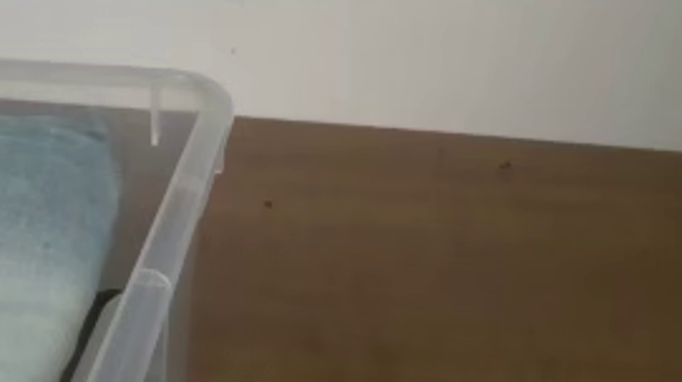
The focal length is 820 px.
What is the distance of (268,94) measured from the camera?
2.052 ft

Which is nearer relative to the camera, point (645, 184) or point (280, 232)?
point (280, 232)

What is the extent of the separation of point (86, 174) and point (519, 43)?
0.406m

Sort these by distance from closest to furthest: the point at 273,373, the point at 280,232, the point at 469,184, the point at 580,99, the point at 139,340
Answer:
the point at 139,340 < the point at 273,373 < the point at 280,232 < the point at 469,184 < the point at 580,99

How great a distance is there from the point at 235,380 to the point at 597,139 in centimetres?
38.6

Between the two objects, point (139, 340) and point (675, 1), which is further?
point (675, 1)

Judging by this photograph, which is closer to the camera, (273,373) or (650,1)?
(273,373)

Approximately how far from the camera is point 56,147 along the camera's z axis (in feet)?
0.929

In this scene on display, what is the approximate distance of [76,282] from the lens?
238 millimetres

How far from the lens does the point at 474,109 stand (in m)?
0.630

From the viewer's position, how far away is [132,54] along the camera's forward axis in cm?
61.0

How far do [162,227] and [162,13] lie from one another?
1.354 ft

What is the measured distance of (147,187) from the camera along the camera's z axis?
12.94 inches

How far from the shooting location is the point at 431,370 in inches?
15.22

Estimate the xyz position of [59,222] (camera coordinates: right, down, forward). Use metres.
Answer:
(-0.090, 0.010, 0.253)

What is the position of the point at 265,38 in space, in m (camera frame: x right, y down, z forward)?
(-0.057, -0.112, 0.606)

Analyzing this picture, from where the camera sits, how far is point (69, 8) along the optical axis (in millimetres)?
595

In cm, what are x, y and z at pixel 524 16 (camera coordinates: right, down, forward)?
(13.0, -12.5, 59.8)

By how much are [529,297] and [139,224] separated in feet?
0.730

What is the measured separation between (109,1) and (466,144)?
28.6 centimetres

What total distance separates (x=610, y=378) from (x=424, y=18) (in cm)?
30.3

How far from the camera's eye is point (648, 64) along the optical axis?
61.3 centimetres

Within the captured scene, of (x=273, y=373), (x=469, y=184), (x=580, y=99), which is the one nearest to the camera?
(x=273, y=373)
